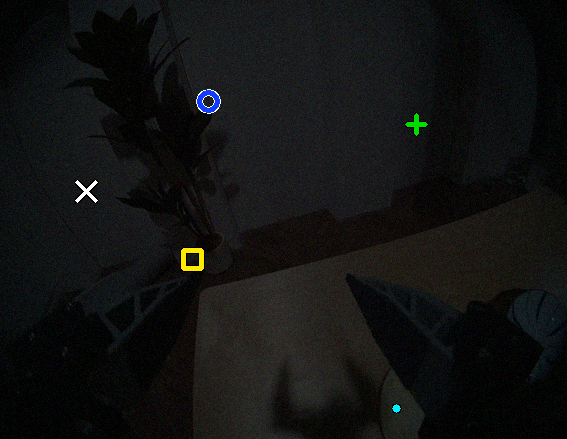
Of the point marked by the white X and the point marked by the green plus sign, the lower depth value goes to the point marked by the white X.
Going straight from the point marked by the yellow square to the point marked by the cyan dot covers 1.6 m.
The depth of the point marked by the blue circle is 1.2 m.
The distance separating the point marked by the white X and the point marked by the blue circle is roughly 1.1 m.
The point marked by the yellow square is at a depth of 1.7 m.
